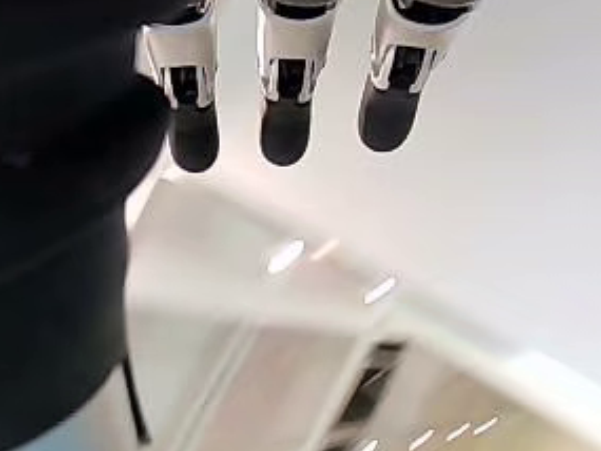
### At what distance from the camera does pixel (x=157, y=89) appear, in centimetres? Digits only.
7.0

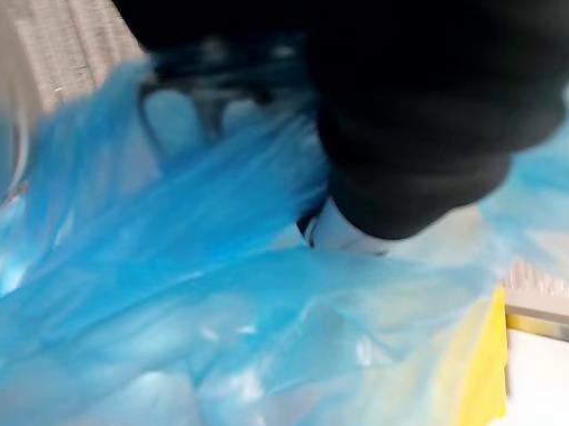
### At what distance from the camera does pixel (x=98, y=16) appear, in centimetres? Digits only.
57.0

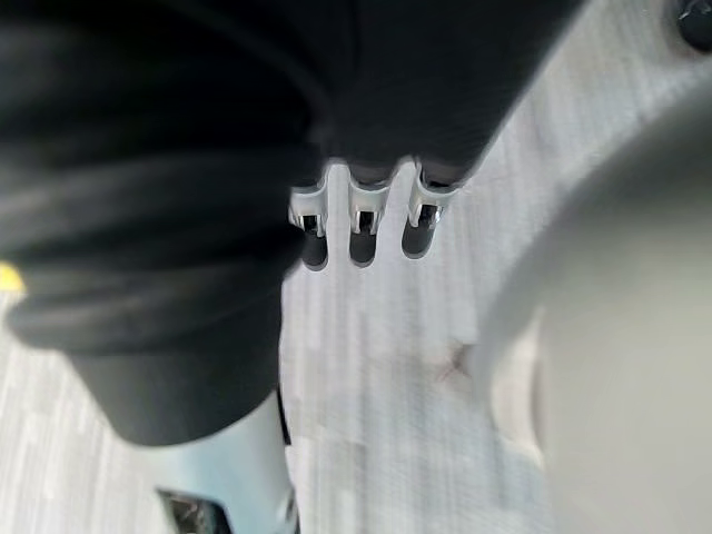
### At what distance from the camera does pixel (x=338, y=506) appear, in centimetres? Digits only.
61.5

